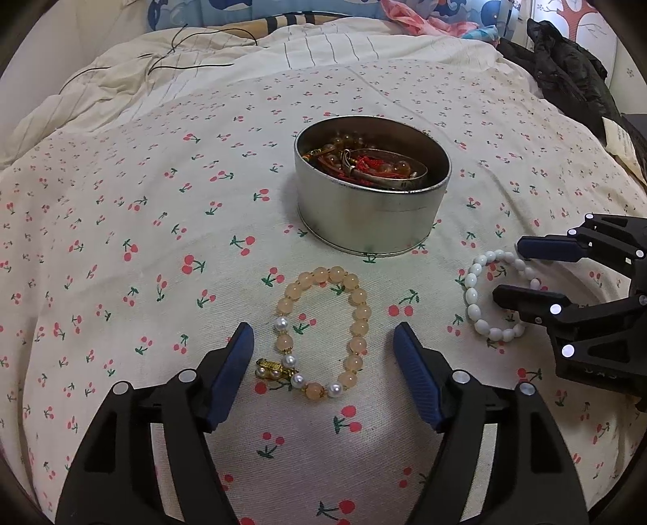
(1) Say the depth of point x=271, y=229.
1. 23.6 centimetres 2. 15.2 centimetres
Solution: 2.
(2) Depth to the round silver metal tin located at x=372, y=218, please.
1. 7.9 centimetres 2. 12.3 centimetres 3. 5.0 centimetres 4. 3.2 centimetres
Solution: 2.
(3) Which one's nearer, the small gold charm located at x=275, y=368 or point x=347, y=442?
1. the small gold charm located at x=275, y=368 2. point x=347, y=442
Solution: 2.
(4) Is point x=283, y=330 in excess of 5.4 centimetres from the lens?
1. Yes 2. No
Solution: 1.
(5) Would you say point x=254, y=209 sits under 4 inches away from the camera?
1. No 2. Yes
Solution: 1.
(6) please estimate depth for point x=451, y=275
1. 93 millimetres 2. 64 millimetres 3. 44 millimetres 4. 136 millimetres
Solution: 4.
